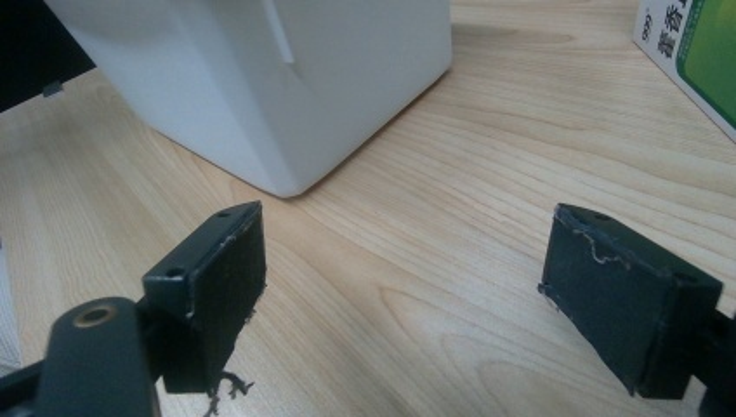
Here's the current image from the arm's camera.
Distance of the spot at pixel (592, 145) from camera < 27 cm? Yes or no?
yes

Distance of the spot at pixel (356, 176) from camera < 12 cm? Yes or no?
no

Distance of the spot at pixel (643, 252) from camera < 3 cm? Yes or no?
no

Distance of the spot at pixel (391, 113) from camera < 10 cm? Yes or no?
no

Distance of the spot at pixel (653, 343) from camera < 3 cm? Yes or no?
no

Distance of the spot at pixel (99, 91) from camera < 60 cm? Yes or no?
yes

